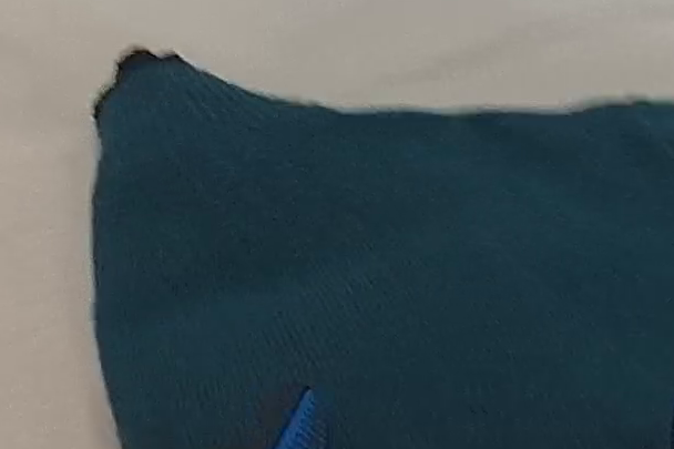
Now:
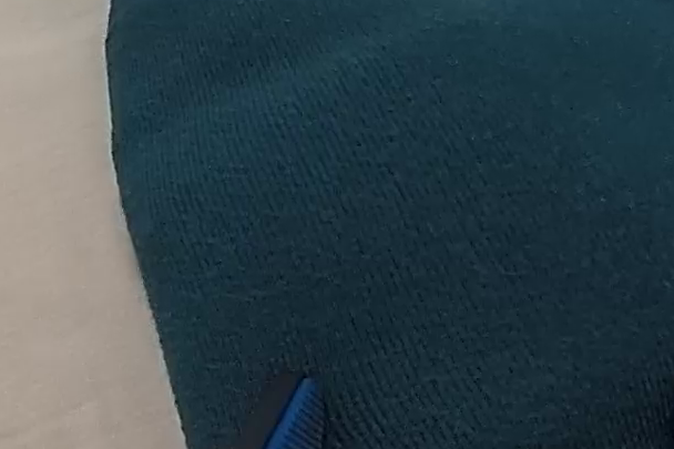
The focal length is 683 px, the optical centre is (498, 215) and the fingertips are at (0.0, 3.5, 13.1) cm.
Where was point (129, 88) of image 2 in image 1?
[113, 248]
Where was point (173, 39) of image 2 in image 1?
[163, 203]
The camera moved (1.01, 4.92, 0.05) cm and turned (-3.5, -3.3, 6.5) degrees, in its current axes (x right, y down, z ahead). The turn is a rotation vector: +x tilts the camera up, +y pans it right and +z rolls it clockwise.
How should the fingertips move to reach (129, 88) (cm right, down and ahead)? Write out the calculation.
Same point in image 1: (113, 248)
Lens distortion: too large to triangulate
Depth: about 16.1 cm
Right of the camera: about -9.9 cm
Down from the camera: about -3.4 cm
From the fingertips = (right, down, depth) - fingertips = (-9.9, -3.4, 16.1) - (0.0, 3.5, 13.1) = (-9.9, -6.9, 3.0) cm
Between the fingers? no
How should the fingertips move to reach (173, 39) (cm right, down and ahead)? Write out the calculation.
Same point in image 1: (163, 203)
Lens distortion: too large to triangulate
Depth: about 16.2 cm
Right of the camera: about -8.6 cm
Down from the camera: about -4.7 cm
From the fingertips = (right, down, depth) - fingertips = (-8.6, -4.7, 16.2) - (0.0, 3.5, 13.1) = (-8.6, -8.2, 3.1) cm
Between the fingers? no
